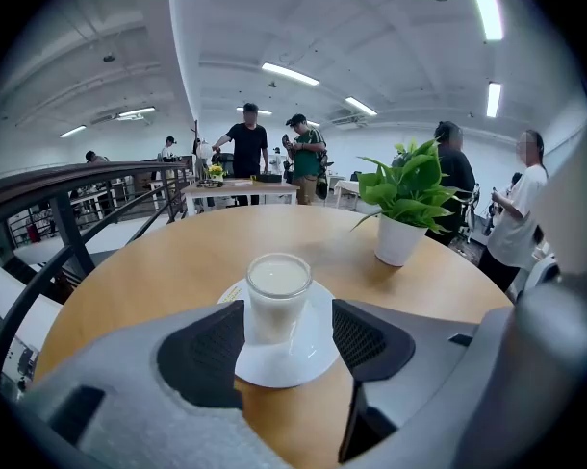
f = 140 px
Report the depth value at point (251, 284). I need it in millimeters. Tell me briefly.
In camera coordinates, point (251, 284) has a depth of 105 millimeters.
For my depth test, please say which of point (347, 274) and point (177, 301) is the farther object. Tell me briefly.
Of point (347, 274) and point (177, 301), the camera is farther from point (347, 274).
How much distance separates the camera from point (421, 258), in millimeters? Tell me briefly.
The distance from the camera to point (421, 258) is 309 millimeters.
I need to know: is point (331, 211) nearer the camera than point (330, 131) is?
yes
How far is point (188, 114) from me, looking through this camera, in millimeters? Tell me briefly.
The estimated depth of point (188, 114) from the camera is 2152 millimeters.
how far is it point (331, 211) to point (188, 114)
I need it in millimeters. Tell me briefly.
The direct distance between point (331, 211) and point (188, 114) works out to 3818 millimeters.
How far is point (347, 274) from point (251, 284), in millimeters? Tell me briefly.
The distance from point (347, 274) to point (251, 284) is 197 millimeters.
